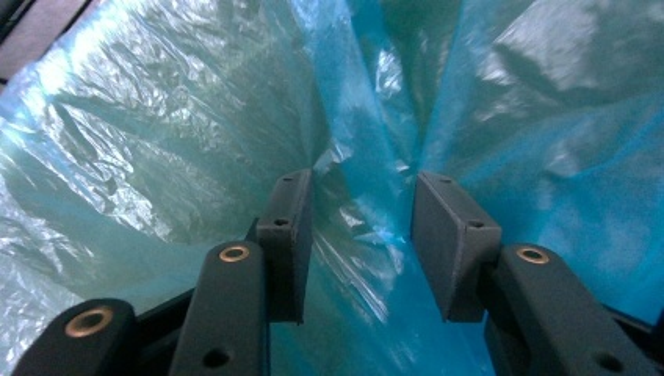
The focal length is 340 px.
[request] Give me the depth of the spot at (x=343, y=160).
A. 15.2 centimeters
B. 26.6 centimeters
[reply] A. 15.2 centimeters
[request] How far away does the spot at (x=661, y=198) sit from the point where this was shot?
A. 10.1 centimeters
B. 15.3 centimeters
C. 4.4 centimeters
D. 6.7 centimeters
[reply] A. 10.1 centimeters
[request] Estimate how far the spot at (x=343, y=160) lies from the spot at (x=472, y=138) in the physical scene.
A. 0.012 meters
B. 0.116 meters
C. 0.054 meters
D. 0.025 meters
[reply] C. 0.054 meters
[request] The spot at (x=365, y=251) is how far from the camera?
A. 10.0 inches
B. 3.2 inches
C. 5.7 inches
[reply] C. 5.7 inches
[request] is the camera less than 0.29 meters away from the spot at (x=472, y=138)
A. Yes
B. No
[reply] A. Yes
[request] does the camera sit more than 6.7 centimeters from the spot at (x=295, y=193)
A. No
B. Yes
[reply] B. Yes
